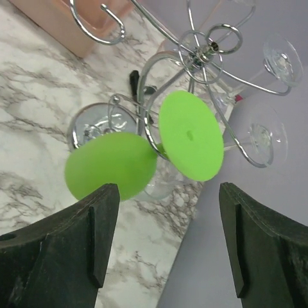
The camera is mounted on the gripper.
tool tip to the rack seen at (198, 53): 157 millimeters
